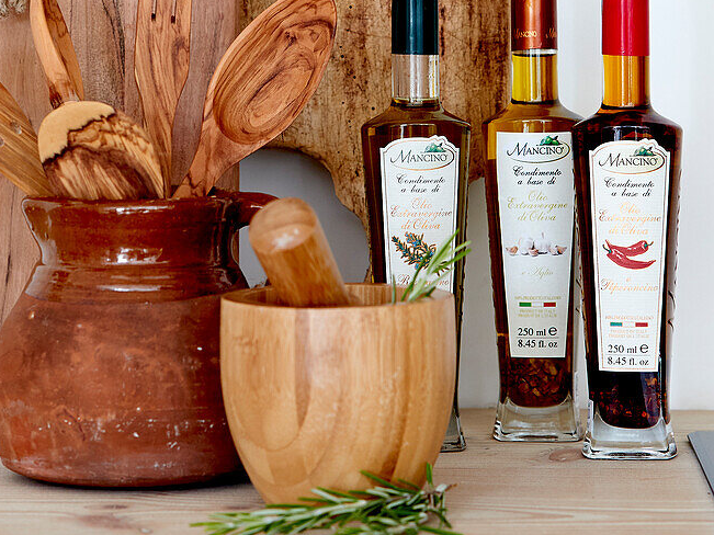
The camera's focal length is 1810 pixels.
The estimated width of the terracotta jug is 14 centimeters.
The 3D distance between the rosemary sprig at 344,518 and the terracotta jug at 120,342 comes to 14 centimeters.
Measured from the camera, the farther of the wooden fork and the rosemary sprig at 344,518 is the wooden fork.
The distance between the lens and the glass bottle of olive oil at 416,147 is 95 centimeters.
